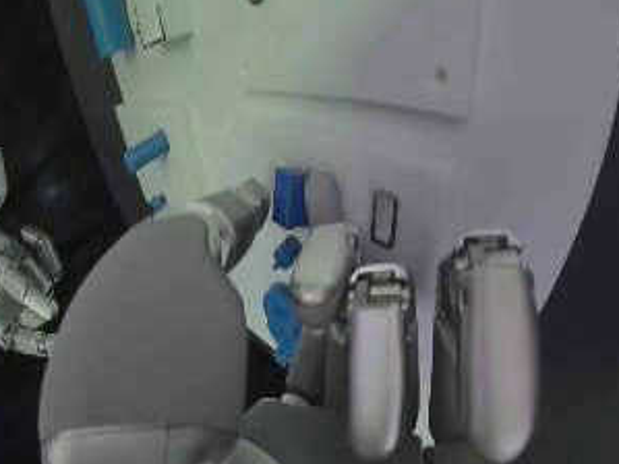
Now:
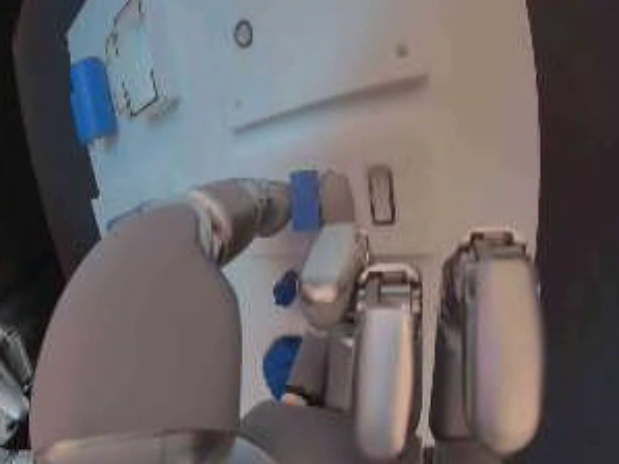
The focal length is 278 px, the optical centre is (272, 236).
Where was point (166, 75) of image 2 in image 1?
[175, 9]
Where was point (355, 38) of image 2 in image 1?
[384, 36]
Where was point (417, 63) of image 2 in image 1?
[457, 95]
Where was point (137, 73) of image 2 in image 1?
[145, 6]
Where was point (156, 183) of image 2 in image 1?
[172, 111]
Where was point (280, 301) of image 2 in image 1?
[279, 263]
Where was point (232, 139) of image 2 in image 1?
[243, 97]
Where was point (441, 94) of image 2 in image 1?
[477, 143]
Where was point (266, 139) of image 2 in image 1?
[275, 111]
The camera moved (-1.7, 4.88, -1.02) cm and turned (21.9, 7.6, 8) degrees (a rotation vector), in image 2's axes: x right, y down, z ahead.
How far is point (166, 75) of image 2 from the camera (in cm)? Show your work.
Same point in image 1: (175, 9)
Lens distortion: too large to triangulate
Depth by eye ~ 17.1 cm
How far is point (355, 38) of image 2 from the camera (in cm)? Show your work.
Same point in image 1: (384, 36)
Lens distortion: too large to triangulate
Depth by eye ~ 11.2 cm
